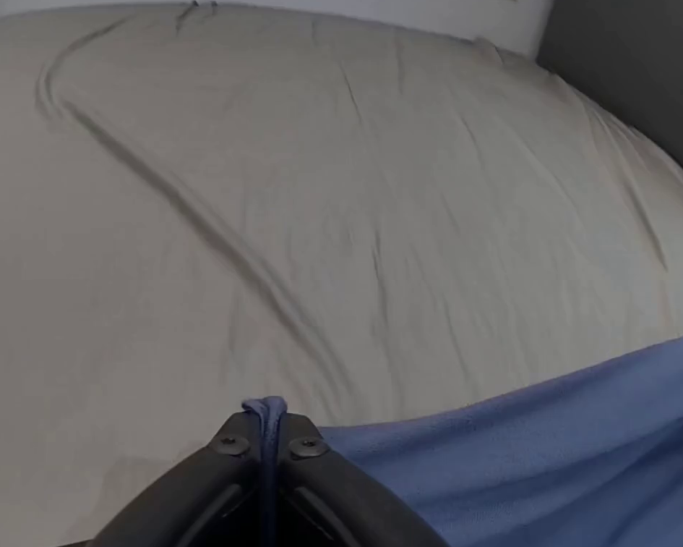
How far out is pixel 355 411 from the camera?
0.286m

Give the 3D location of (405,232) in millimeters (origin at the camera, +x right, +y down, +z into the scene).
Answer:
(69, -43, 439)

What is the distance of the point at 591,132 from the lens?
877mm

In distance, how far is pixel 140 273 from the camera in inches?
12.74

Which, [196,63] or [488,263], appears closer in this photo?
[488,263]

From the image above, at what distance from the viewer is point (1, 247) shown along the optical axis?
0.299 meters

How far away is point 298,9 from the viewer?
3.666 ft

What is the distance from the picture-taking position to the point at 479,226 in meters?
0.479

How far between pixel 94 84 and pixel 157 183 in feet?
1.093

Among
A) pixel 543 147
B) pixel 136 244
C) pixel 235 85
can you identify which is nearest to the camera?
pixel 136 244

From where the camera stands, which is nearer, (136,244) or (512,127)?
(136,244)

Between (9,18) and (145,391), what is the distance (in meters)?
1.314

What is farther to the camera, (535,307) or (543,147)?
(543,147)

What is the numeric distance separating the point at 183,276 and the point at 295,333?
0.108m

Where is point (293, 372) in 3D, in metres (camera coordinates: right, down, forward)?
(-0.034, 0.073, 0.297)

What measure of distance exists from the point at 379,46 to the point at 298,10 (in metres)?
0.368

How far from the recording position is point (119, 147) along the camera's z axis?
44.2cm

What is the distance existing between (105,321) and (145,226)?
0.379ft

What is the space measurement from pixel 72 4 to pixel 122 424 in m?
1.325

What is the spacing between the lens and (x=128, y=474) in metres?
0.216

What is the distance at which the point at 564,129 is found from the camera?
0.832m

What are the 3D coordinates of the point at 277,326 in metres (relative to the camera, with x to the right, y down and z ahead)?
(-0.050, 0.042, 0.322)

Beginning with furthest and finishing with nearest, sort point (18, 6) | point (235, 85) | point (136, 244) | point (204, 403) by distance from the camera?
point (18, 6) > point (235, 85) > point (136, 244) > point (204, 403)
